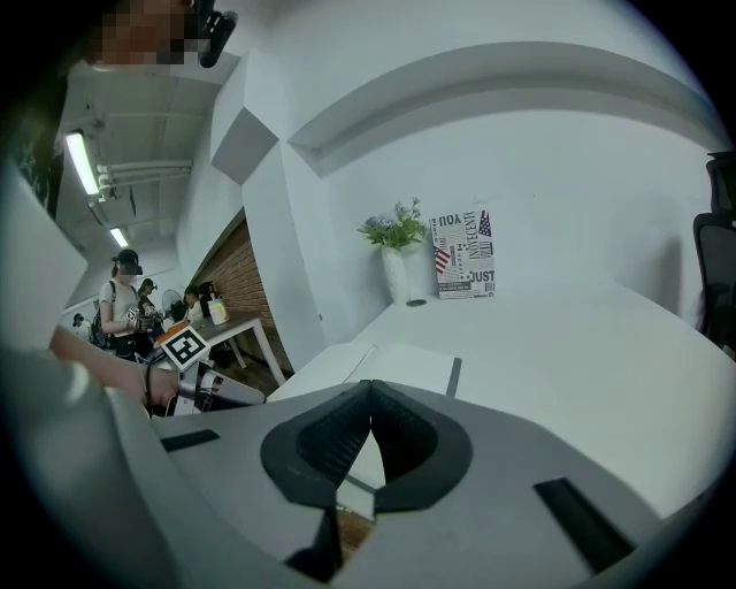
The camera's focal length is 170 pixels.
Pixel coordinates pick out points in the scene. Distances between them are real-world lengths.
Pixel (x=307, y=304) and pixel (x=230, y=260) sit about 1.48m from each other.
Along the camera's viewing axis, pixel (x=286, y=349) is 0.92m out.
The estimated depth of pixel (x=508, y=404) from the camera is 0.15m.
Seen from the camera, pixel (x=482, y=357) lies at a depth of 0.25m.
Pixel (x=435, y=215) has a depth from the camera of 0.48m.
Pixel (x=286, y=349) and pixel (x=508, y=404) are 1.02m apart.
